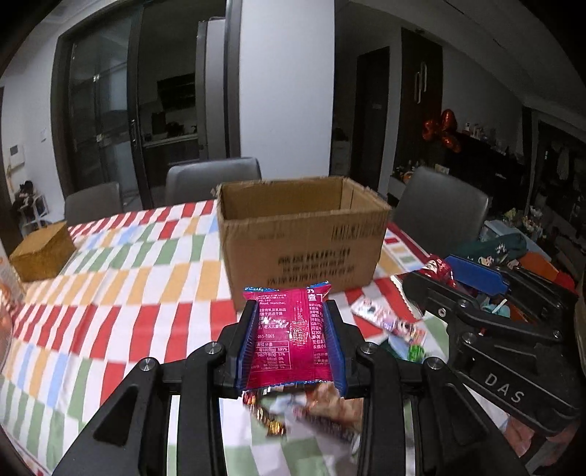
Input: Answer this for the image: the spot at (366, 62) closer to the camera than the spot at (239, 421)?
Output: No
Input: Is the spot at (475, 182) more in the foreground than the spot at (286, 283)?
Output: No
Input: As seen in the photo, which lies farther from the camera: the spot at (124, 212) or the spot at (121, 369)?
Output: The spot at (124, 212)
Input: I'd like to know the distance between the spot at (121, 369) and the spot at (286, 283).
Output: 11.0 inches
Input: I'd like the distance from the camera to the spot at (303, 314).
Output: 4.2 inches
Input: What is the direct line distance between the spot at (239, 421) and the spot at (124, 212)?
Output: 31.9 inches
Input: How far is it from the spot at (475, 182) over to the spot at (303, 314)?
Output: 143.1 inches
